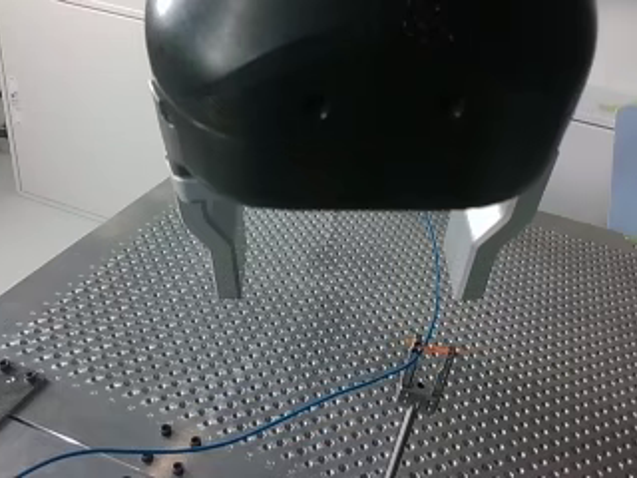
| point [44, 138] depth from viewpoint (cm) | 193.1 |
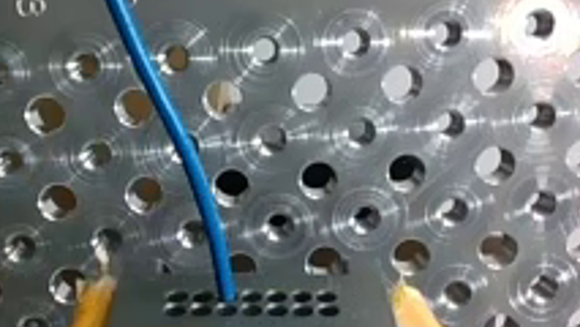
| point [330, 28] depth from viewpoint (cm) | 18.2 |
